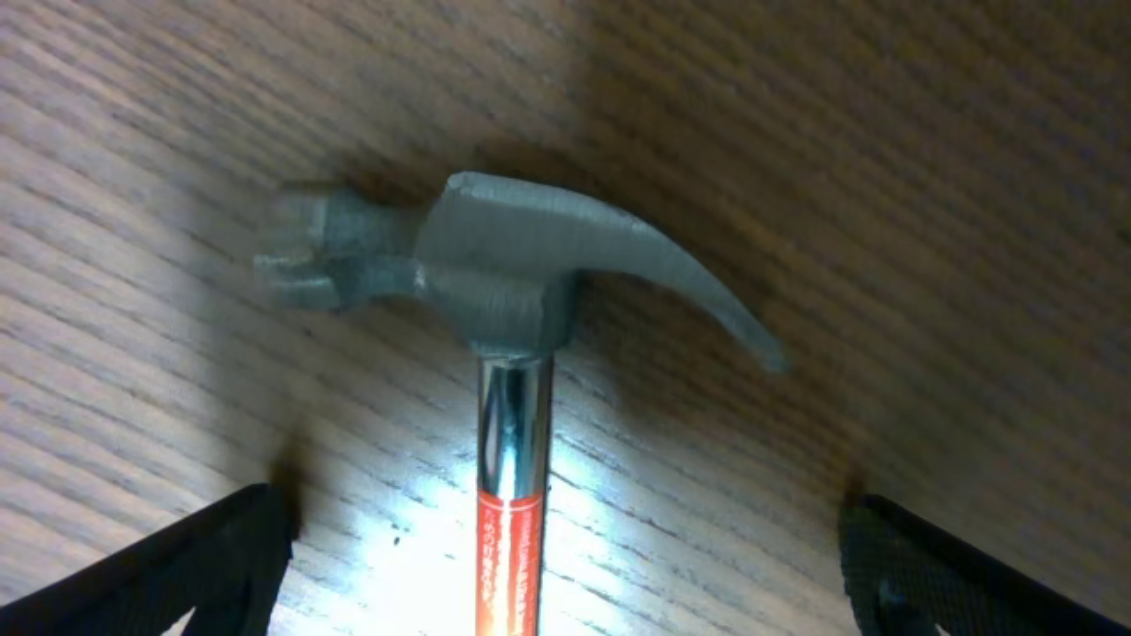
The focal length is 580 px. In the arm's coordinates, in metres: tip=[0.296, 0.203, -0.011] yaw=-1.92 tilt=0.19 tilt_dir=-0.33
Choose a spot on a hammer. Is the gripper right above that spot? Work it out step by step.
Hammer: at (488, 255)
Where the gripper would land: (562, 516)
Error right in the image: about -0.010 m
Error up in the image: about 0.047 m
Image right, in the arm's axes = (cos(yaw), sin(yaw)) = (cos(-1.92), sin(-1.92)) = (-0.342, -0.940)
Image up, in the arm's axes = (-sin(yaw), cos(yaw)) = (0.940, -0.342)
Move = error right * image right + error up * image up = -0.010 * (-0.342, -0.940) + 0.047 * (0.940, -0.342) = (0.048, -0.007) m
Goal = tip + move = (0.296, 0.203) + (0.048, -0.007) = (0.344, 0.196) m
Length of the move = sqrt(0.048^2 + (-0.007)^2) = 0.049 m
Lined up (within 0.02 m)? 0.049 >= 0.02, so no
